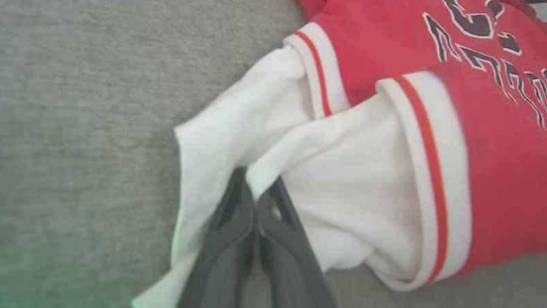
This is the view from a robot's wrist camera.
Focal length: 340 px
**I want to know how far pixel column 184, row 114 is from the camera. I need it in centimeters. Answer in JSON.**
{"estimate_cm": 9.6}

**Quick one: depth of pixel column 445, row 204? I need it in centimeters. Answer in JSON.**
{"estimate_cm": 9.5}

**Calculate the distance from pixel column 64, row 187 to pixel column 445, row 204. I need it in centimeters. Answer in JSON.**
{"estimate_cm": 9.7}

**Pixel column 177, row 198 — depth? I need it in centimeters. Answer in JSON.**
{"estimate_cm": 8.7}

